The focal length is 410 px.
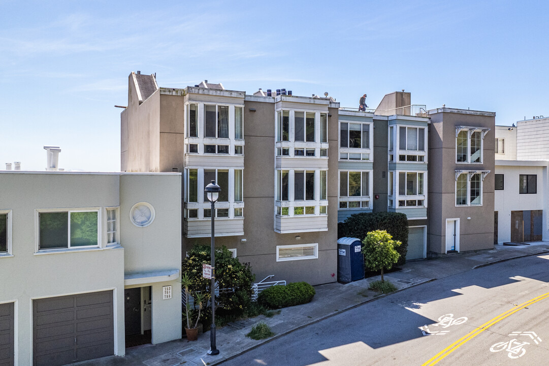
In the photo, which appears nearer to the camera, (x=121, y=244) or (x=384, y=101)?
(x=121, y=244)

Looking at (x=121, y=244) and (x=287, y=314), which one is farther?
(x=287, y=314)

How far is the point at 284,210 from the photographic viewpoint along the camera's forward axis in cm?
1984

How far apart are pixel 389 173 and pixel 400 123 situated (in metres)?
3.09

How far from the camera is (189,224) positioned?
18.0m

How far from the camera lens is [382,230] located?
75.0 feet

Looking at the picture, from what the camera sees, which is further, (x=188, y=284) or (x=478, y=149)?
(x=478, y=149)

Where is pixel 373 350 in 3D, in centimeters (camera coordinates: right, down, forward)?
(322, 546, 1345)

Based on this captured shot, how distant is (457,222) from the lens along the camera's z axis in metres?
26.6

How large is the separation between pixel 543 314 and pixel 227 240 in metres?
13.3

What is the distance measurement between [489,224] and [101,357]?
81.5 feet

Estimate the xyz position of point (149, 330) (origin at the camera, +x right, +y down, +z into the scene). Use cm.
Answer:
(-478, 563, 1571)

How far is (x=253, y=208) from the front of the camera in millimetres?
19703

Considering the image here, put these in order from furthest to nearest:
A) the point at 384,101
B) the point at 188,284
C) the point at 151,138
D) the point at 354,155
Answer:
the point at 384,101, the point at 354,155, the point at 151,138, the point at 188,284

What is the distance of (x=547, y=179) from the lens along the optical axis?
31.4 meters

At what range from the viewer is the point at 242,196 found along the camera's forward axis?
19078 millimetres

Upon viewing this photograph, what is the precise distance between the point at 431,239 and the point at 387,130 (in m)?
7.60

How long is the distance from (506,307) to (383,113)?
49.4ft

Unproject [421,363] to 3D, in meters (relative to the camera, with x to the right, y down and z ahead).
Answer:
(4.44, 5.45, 12.43)

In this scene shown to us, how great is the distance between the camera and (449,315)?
16.2 metres

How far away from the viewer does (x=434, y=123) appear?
26391 millimetres

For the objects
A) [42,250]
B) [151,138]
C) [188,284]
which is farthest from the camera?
[151,138]

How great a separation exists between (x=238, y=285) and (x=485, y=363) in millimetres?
8813
